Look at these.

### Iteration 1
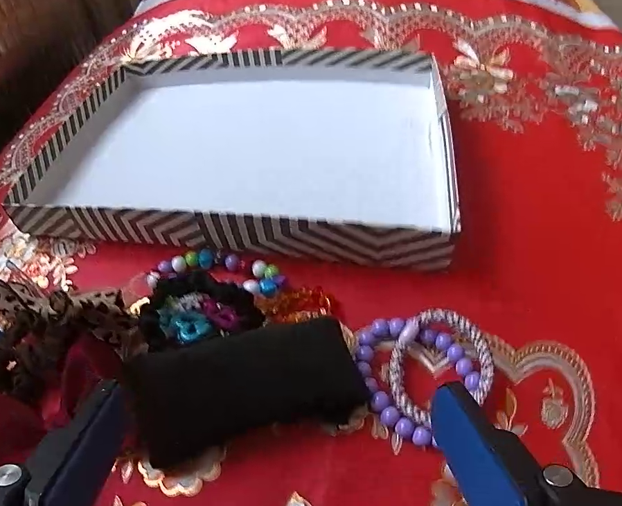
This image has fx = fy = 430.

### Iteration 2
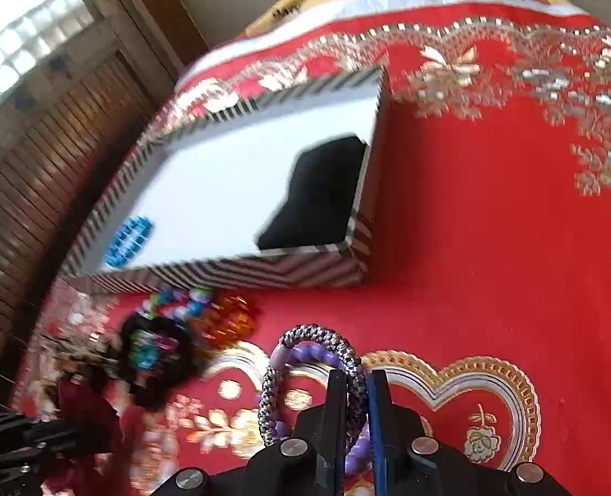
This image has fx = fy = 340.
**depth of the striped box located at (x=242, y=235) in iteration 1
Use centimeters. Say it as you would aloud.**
Twenty-five centimetres.

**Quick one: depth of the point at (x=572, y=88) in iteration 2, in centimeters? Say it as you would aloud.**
Twenty-three centimetres.


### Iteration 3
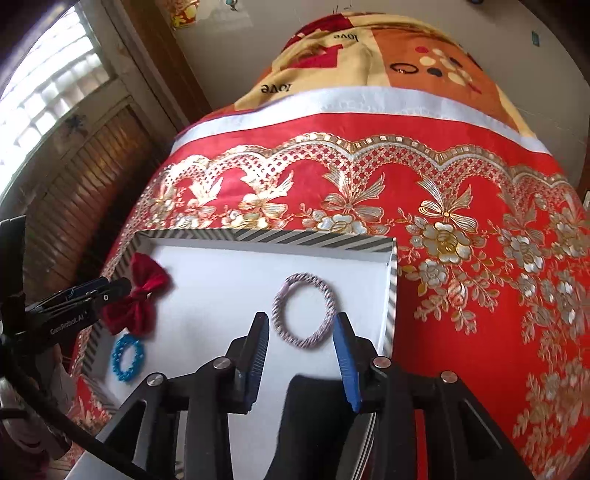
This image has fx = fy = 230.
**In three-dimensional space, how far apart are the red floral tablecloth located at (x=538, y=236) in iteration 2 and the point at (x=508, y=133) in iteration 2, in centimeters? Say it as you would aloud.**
Eleven centimetres.

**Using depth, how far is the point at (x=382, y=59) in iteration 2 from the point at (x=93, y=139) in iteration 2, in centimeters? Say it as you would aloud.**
Fifty-nine centimetres.


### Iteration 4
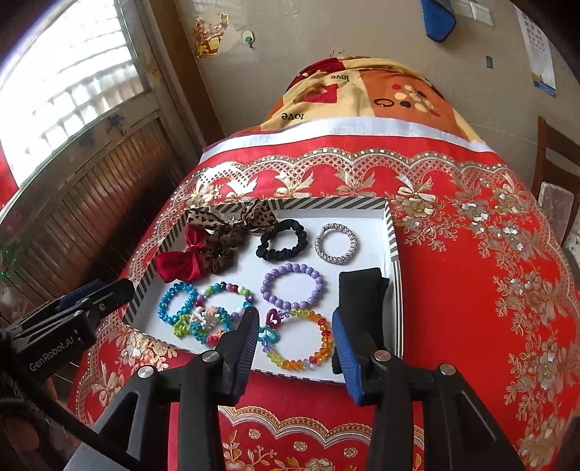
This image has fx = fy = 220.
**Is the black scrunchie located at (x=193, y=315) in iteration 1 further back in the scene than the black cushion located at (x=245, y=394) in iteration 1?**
Yes.

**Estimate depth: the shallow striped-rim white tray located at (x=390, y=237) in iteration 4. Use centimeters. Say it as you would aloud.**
Twenty-four centimetres.

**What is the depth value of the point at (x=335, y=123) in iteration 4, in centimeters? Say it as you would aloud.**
Thirty-nine centimetres.

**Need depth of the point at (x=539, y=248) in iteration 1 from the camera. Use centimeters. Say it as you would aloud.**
Twenty-five centimetres.

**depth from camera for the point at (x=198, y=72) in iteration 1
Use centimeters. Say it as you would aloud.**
Forty-one centimetres.

